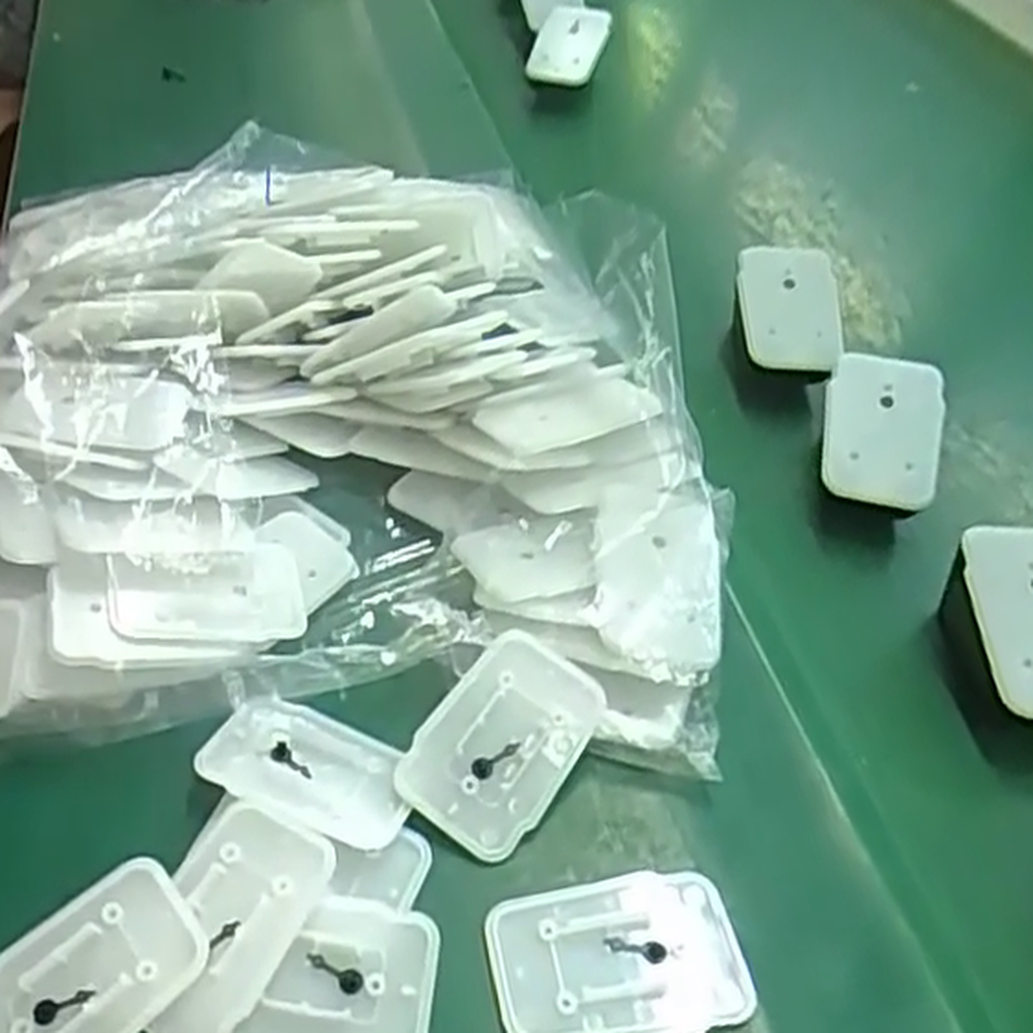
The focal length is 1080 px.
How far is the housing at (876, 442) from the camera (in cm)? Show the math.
Edge pixels: (886, 356), (886, 507)
Actual span ≈ 6.1 cm
Span in pixels = 507 - 356 = 151 px
Distance from the camera = focal length · actual span / span in pixels = 1080 · 6.1 / 151 = 43.6 cm
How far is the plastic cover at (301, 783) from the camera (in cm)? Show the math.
Edge pixels: (219, 728), (410, 812)
Actual span ≈ 6.7 cm
Span in pixels = √((410 - 219)² + (812 - 728)²) = 209 px
Distance from the camera = focal length · actual span / span in pixels = 1080 · 6.7 / 209 = 34.6 cm
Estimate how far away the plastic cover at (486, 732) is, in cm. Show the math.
Edge pixels: (566, 661), (438, 829)
Actual span ≈ 6.7 cm
Span in pixels = √((566 - 438)² + (829 - 661)²) = 211 px
Distance from the camera = focal length · actual span / span in pixels = 1080 · 6.7 / 211 = 34.3 cm
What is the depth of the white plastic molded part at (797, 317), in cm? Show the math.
Edge pixels: (790, 247), (790, 371)
Actual span ≈ 5.4 cm
Span in pixels = 371 - 247 = 124 px
Distance from the camera = focal length · actual span / span in pixels = 1080 · 5.4 / 124 = 47.0 cm
